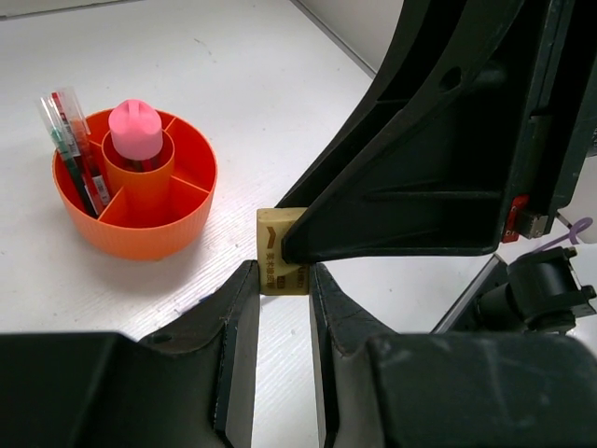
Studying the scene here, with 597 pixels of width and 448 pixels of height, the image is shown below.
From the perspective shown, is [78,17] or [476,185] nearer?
[476,185]

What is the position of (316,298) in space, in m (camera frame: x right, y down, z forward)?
(0.004, 0.019, 0.104)

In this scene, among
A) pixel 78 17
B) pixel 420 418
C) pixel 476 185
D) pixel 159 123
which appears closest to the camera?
pixel 420 418

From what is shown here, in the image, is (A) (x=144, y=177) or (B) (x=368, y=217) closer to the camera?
(B) (x=368, y=217)

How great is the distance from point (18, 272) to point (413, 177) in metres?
0.394

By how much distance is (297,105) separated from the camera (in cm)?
59.8

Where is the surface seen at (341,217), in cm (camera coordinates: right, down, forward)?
(1.4, -0.4, 12.9)

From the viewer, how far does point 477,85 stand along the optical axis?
0.111 meters

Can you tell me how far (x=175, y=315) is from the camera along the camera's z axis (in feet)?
1.253

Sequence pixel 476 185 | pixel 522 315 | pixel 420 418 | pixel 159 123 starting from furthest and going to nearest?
1. pixel 522 315
2. pixel 159 123
3. pixel 476 185
4. pixel 420 418

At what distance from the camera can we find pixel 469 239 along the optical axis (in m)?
0.136

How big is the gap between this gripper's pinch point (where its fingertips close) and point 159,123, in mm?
224

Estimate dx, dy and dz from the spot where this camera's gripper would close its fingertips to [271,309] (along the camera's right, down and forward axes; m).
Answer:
(-0.028, 0.075, 0.268)

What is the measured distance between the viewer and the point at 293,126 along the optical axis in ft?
1.876

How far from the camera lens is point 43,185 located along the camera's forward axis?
40.4 centimetres

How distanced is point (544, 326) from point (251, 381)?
408mm

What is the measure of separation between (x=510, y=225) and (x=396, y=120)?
59 mm

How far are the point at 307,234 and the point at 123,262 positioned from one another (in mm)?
327

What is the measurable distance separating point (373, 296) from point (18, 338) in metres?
0.456

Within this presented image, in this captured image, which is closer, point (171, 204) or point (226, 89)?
point (171, 204)

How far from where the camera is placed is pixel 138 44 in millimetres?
554

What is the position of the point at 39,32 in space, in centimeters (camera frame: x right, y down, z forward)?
(-36.6, -27.6, 50.6)

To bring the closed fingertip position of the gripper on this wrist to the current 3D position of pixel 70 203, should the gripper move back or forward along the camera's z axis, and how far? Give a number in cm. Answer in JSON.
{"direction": "forward", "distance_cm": 15.9}

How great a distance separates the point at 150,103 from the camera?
507mm

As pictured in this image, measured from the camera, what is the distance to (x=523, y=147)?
0.391 ft

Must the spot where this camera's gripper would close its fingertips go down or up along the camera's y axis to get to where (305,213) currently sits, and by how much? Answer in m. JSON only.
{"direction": "up", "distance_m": 0.022}

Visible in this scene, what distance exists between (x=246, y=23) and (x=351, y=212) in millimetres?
661
